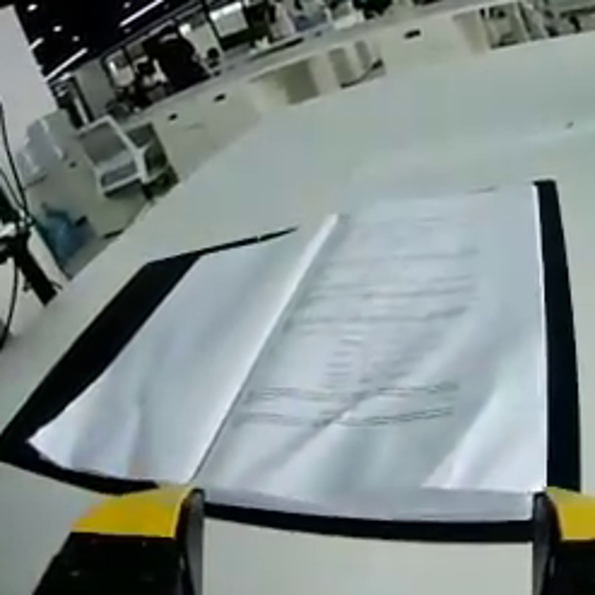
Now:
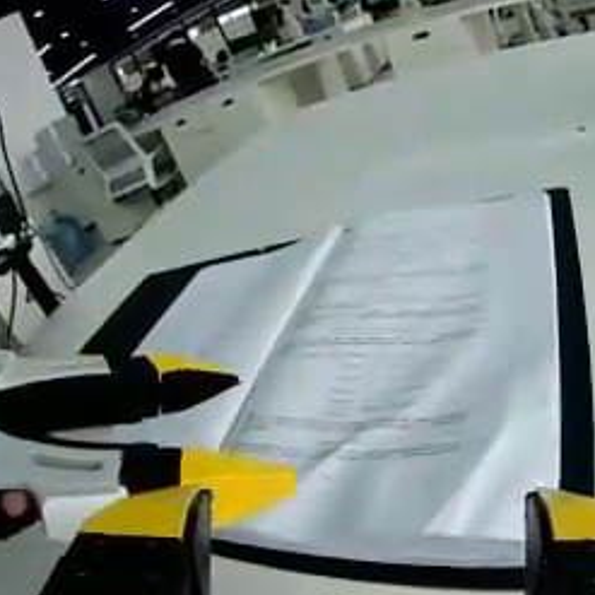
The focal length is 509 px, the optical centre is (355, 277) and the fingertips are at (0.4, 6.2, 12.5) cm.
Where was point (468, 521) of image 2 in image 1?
[463, 476]
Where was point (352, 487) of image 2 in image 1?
[352, 451]
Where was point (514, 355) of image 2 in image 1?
[503, 330]
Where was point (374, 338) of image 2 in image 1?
[371, 316]
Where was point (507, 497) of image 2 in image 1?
[499, 456]
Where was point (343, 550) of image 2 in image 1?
[343, 509]
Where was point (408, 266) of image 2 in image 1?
[403, 250]
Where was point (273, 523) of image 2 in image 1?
[276, 487]
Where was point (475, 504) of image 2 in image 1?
[469, 461]
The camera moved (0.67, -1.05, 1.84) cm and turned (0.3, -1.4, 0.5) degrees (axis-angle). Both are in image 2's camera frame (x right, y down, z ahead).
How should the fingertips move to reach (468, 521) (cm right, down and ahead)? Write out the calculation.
Same point in image 1: (463, 476)
Lens distortion: too large to triangulate
Estimated depth ≈ 17.7 cm
Right of the camera ≈ 4.3 cm
Down from the camera ≈ 9.4 cm
Offset = (right, down, depth) - fingertips = (4.3, 9.4, 17.7) - (0.4, 6.2, 12.5) = (3.9, 3.2, 5.2) cm
Between the fingers? no
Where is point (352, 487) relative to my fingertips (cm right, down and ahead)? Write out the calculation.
Same point in image 1: (352, 451)
Lens distortion: too large to triangulate
Estimated depth ≈ 21.7 cm
Right of the camera ≈ -0.1 cm
Down from the camera ≈ 9.5 cm
Offset = (right, down, depth) - fingertips = (-0.1, 9.5, 21.7) - (0.4, 6.2, 12.5) = (-0.5, 3.3, 9.2) cm
Between the fingers? no
